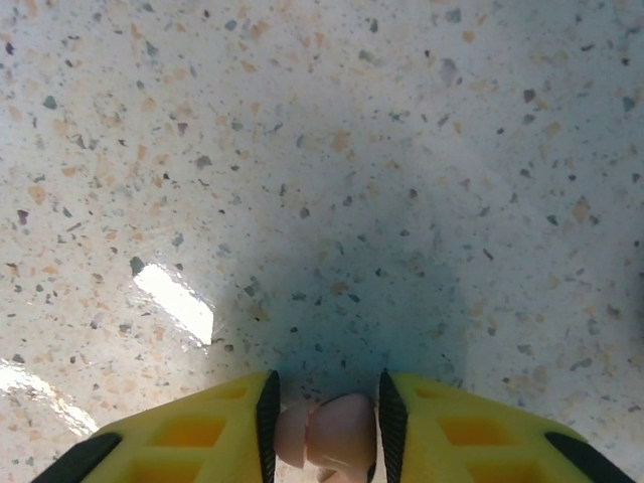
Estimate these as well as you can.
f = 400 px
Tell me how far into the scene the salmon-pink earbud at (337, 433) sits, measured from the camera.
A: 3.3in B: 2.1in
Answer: A
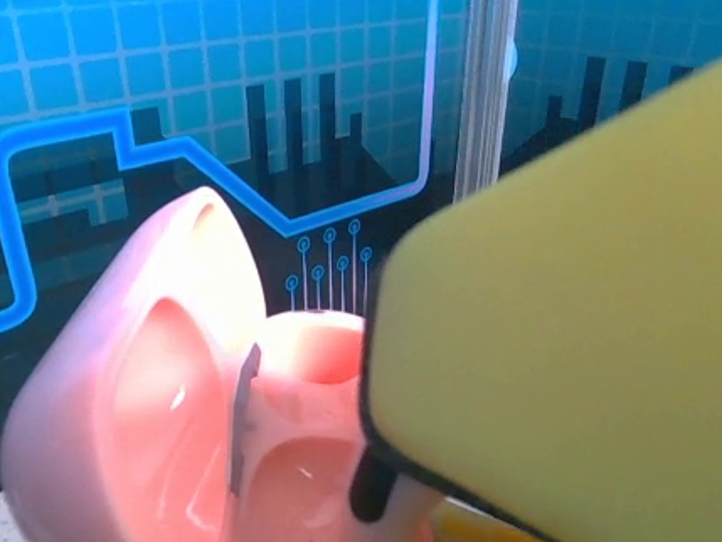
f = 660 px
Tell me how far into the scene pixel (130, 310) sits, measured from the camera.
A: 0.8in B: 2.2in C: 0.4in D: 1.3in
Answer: B
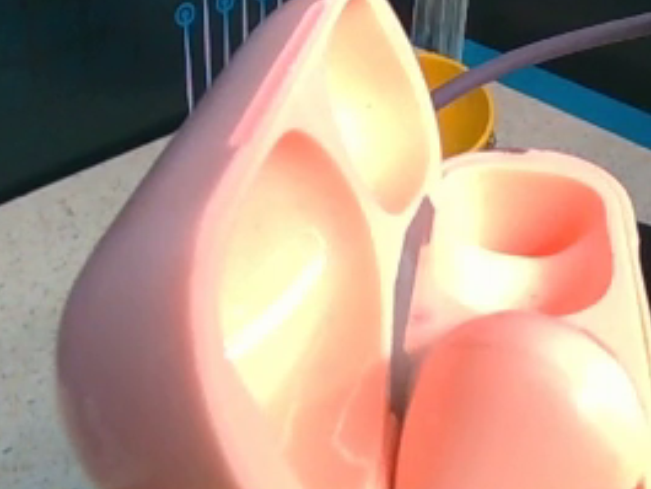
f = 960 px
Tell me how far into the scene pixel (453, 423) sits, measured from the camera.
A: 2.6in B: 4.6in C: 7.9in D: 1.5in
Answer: A
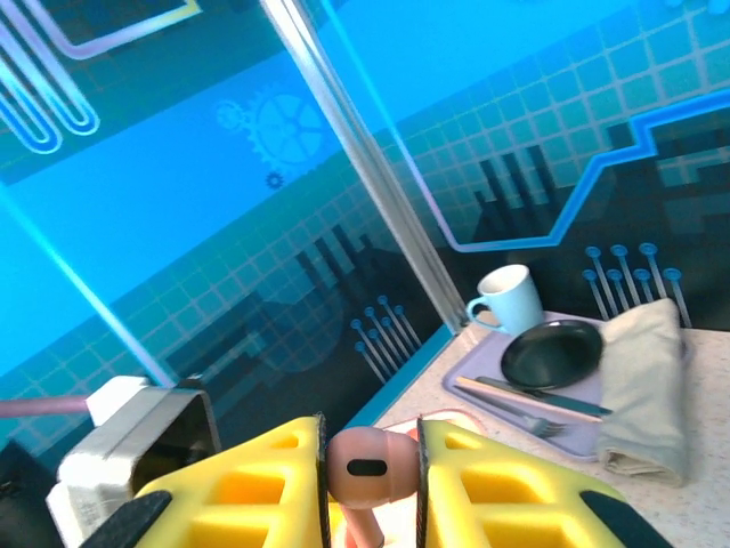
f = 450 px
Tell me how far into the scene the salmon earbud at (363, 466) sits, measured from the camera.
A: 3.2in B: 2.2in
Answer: A
